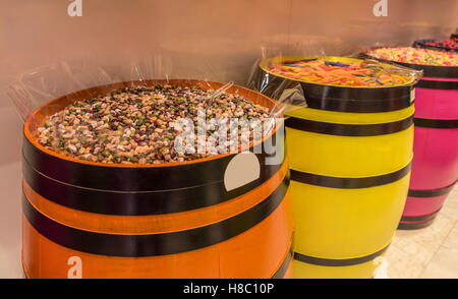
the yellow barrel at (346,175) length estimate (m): 0.74
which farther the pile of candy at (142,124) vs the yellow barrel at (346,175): yellow barrel
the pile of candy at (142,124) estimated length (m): 0.59
